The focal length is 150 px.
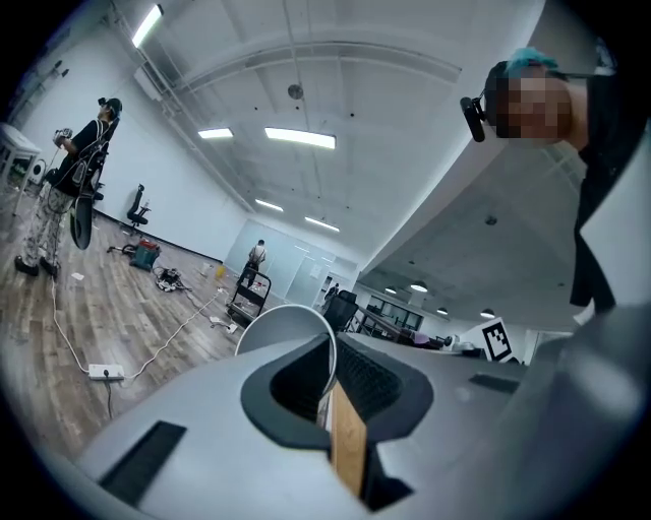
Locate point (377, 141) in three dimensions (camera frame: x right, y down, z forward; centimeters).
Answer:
(90.2, -214.1, 231.9)

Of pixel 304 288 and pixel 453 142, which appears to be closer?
pixel 453 142

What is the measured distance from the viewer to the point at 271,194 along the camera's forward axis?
5903 millimetres

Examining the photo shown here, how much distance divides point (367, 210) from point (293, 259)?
3.25 meters

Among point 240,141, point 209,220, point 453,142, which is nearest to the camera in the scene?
point 453,142

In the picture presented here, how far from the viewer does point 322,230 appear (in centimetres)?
607.3

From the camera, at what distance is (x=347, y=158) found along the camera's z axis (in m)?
3.00

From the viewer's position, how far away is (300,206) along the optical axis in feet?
19.92

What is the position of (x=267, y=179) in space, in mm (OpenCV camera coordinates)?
(-2193, -2877, 4938)

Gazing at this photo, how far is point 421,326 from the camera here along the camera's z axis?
6360mm

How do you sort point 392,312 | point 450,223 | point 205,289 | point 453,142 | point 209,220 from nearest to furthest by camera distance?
point 453,142
point 205,289
point 450,223
point 209,220
point 392,312

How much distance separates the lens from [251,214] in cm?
643.2

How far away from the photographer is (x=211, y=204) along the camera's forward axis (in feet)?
14.55

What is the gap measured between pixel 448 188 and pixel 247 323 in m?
3.00

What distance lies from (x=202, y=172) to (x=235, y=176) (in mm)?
1108

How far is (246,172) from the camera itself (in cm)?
484.0

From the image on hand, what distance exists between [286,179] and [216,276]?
366.6 cm

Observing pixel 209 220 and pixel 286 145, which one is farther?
pixel 209 220

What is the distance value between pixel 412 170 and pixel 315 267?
4350 mm

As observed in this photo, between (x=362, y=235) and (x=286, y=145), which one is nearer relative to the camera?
(x=286, y=145)

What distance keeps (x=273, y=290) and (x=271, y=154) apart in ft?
15.02

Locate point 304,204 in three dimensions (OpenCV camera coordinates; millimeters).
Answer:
(-923, -2149, 5804)

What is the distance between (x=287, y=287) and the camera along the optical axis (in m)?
5.58
